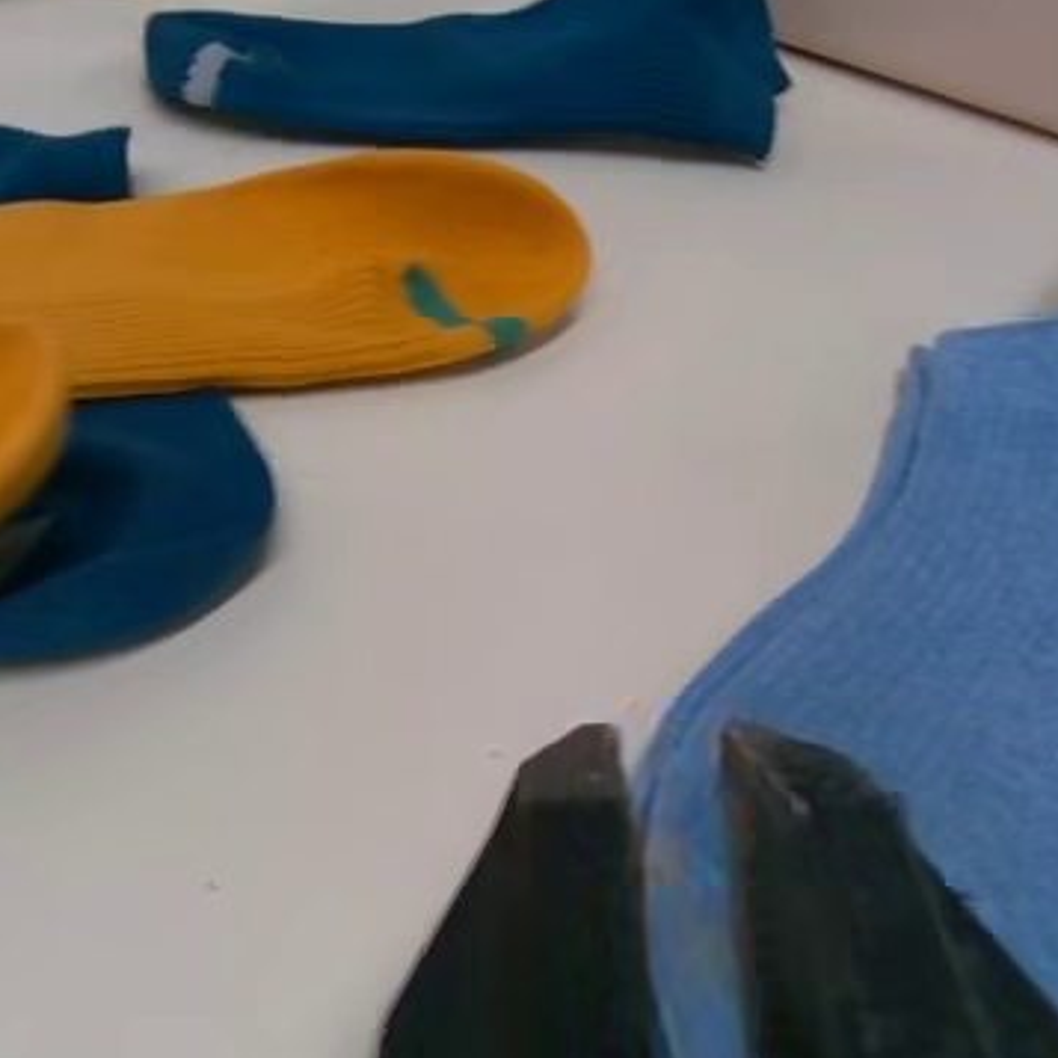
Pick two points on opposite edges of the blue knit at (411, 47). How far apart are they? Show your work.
Real span ≈ 19.3 cm
Edges: (146, 47), (772, 47)
Span in the image = 772 − 146 = 626 px
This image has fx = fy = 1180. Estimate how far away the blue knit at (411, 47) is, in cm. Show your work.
Depth = focal length × real span / span in the image = 1180 × 19.3 / 626 = 36.4 cm
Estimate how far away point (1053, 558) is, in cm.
22.3
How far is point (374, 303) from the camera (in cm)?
26.9
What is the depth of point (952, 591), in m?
0.214
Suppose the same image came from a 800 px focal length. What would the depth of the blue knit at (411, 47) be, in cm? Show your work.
Depth = focal length × real span / span in the image = 800 × 19.3 / 626 = 24.7 cm
